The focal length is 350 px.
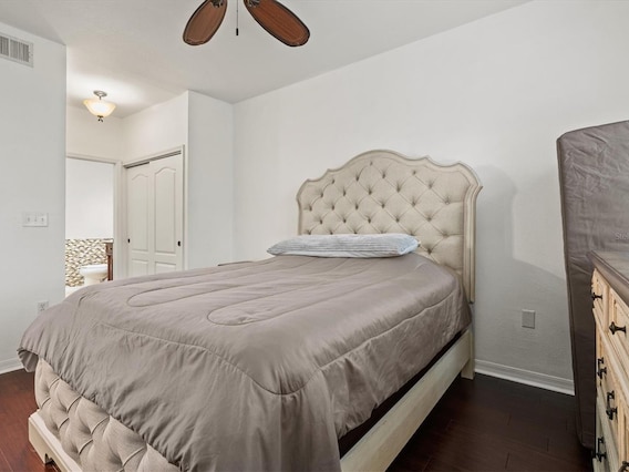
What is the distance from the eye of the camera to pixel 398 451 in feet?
4.30

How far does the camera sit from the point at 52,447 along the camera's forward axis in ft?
4.39

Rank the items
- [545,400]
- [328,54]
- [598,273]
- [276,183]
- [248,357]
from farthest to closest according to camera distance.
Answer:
1. [276,183]
2. [328,54]
3. [545,400]
4. [598,273]
5. [248,357]

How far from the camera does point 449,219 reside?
243 cm

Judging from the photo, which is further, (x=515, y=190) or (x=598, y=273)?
(x=515, y=190)

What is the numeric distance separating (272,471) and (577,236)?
1.60 m

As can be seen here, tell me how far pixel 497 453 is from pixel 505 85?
216cm

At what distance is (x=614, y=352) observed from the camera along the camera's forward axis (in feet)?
3.16

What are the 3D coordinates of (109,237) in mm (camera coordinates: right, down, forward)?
(-4018, 30, 6715)

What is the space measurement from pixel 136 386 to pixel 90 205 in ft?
22.2

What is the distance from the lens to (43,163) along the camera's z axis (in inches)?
106

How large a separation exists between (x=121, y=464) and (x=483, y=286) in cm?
228

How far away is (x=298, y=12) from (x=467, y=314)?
226cm

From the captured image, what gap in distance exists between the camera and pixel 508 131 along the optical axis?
237cm

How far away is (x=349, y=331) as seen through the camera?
106 centimetres

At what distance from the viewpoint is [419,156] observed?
274 cm

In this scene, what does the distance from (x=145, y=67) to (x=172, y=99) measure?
76 centimetres

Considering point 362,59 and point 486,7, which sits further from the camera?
point 362,59

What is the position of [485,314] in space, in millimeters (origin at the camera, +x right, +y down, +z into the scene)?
(1171, 536, 2472)

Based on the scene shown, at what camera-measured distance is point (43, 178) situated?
2.71 meters

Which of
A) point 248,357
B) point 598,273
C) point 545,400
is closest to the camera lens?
point 248,357

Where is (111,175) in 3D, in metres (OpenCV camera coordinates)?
(-3.98, -1.18, 6.73)

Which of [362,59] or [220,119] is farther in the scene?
[220,119]
